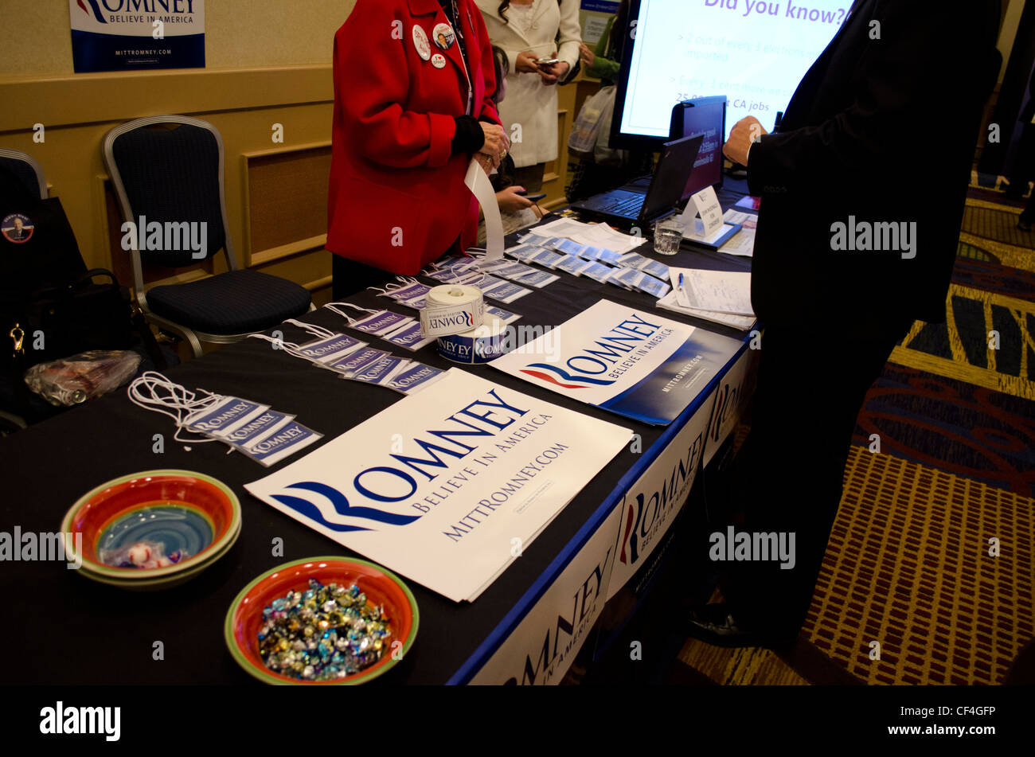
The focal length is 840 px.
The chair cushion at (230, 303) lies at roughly 2.13 metres from the camera.
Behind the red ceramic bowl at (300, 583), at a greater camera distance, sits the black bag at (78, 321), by 0.84 metres.
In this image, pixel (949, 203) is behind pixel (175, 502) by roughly 0.33 metres.
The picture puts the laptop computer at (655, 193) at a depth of 2.09 metres.
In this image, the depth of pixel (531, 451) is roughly 1.21 metres.
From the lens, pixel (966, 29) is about 1.26 metres away.
